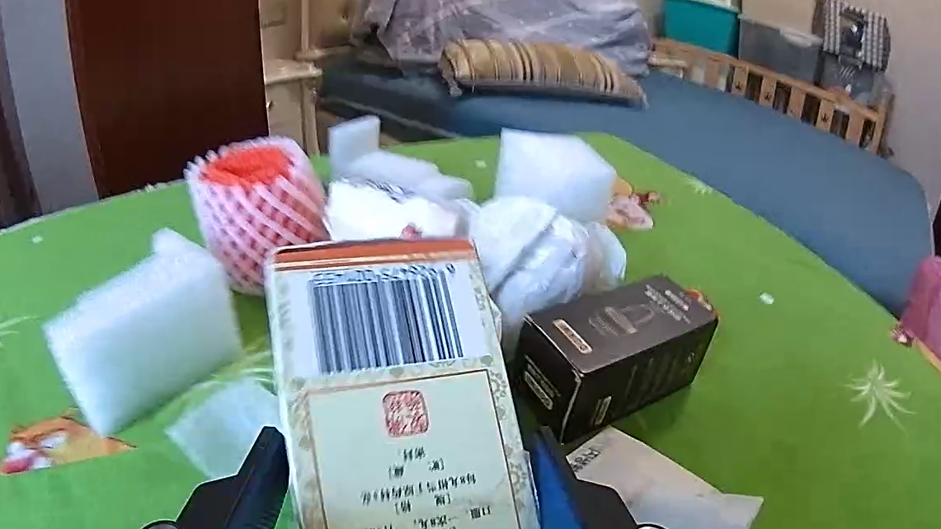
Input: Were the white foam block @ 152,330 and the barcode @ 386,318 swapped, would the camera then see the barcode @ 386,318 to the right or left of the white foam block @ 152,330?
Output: left
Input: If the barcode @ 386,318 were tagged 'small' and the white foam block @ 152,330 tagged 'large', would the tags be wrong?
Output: no
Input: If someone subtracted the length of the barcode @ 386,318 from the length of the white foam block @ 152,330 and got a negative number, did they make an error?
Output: yes
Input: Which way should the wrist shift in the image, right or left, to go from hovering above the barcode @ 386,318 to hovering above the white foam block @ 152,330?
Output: left
